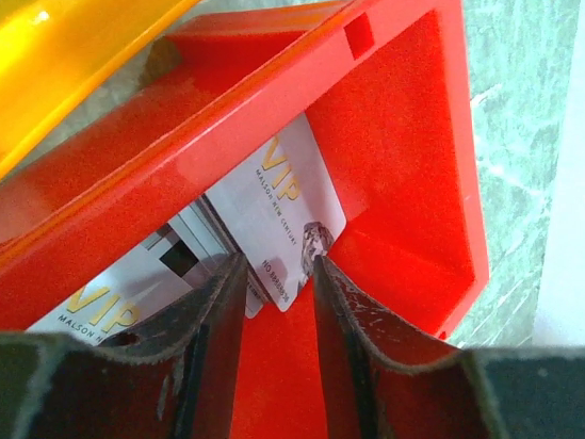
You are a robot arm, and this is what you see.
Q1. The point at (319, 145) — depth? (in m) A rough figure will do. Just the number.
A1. 0.18

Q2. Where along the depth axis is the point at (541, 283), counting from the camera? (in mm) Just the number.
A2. 476

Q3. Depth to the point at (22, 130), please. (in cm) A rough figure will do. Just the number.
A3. 9

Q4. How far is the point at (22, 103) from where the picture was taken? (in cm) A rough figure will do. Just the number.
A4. 9

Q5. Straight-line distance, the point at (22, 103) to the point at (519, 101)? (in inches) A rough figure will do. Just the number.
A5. 13

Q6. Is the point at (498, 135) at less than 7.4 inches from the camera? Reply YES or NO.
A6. NO.

